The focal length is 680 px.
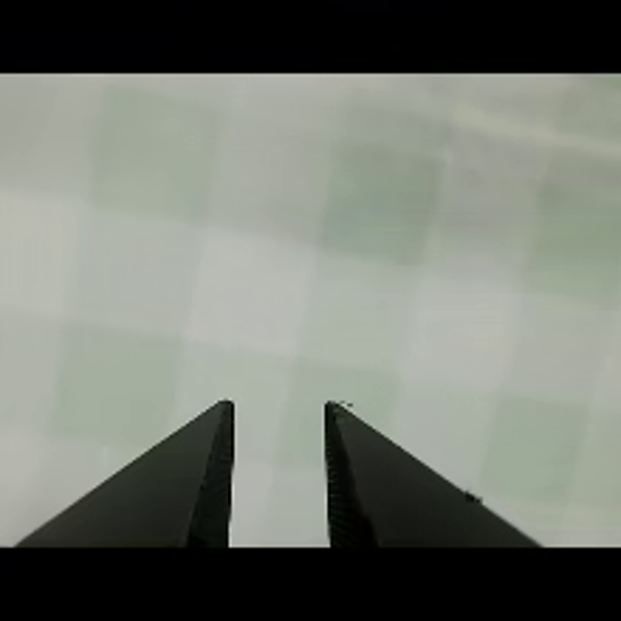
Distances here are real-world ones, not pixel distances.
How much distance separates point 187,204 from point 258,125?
36 mm

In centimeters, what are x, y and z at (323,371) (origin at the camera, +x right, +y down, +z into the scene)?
(0.5, 2.2, 24.3)

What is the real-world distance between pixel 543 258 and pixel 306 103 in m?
0.104

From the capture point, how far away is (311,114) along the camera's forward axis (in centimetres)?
23.3

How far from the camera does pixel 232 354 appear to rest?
0.773 ft

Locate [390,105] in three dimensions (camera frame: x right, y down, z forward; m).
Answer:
(0.028, -0.071, 0.238)

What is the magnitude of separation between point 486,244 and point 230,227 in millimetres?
94

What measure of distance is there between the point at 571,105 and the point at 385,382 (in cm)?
12.2

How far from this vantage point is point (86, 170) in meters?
0.221

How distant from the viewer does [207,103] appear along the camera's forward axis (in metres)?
0.226

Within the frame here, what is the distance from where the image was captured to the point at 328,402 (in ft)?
0.799

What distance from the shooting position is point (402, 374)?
0.249 meters

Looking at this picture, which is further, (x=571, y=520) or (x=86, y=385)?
(x=571, y=520)

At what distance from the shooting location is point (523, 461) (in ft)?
0.860

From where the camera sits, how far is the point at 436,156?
0.243m

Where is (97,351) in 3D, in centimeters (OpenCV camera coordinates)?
(-7.2, 1.4, 22.7)

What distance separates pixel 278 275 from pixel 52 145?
0.085 m

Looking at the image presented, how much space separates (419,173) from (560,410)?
0.106 metres

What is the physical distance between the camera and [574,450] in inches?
10.47
